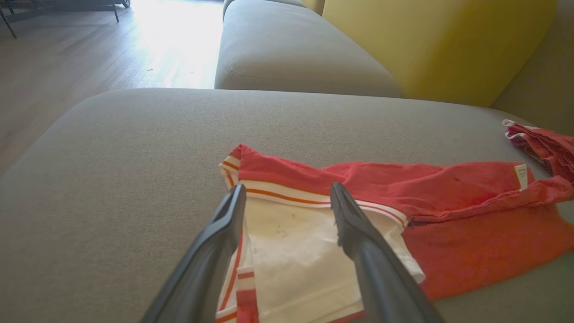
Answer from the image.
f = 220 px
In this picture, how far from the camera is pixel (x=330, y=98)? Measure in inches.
17.2 inches.

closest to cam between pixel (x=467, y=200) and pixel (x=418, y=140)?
Pixel (x=467, y=200).

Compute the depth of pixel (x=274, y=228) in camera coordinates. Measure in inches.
7.8 inches.

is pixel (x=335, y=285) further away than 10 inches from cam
No.

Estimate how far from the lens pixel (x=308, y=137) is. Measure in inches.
12.7 inches.

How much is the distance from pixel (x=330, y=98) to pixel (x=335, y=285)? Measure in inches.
13.7 inches.

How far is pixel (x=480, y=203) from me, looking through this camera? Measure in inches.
9.8 inches.

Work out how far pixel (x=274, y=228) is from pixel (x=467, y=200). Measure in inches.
9.1 inches.

